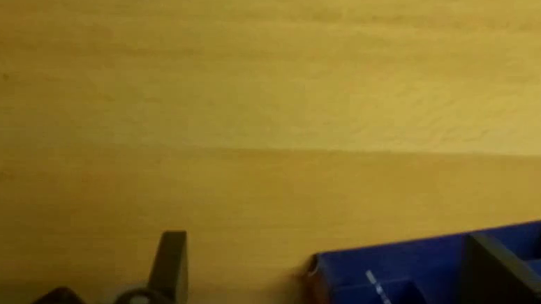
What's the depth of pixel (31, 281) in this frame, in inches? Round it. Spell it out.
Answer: ten inches
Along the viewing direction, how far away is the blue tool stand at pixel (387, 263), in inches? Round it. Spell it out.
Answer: eleven inches
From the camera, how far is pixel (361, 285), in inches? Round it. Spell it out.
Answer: ten inches
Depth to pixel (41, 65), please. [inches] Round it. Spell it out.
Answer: eight inches
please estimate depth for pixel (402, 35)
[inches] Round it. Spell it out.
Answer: nine inches
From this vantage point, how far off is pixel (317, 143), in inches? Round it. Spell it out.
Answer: ten inches
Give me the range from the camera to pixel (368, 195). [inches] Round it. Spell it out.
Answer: ten inches
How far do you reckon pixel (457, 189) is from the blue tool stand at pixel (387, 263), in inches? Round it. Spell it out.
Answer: two inches
